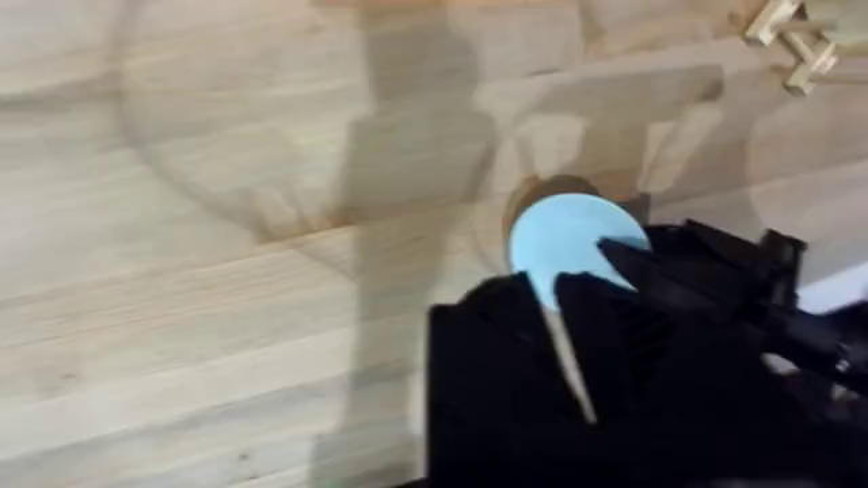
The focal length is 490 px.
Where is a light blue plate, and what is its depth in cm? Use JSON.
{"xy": [559, 229], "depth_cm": 41.9}
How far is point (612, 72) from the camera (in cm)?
40.4
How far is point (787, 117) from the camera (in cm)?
45.5
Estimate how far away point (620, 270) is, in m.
0.389
